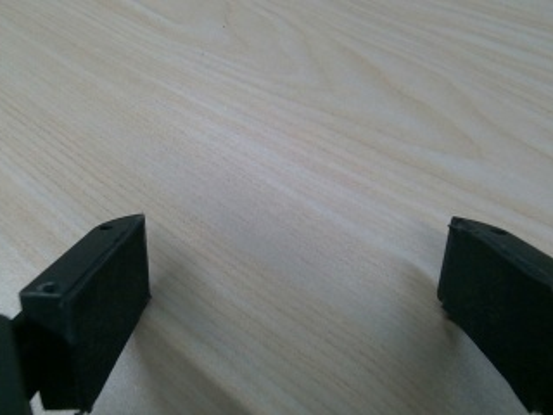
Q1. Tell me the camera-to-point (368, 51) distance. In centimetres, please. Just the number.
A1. 15.2

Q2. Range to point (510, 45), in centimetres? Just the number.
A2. 15.7

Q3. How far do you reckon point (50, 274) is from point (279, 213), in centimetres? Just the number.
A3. 6.6

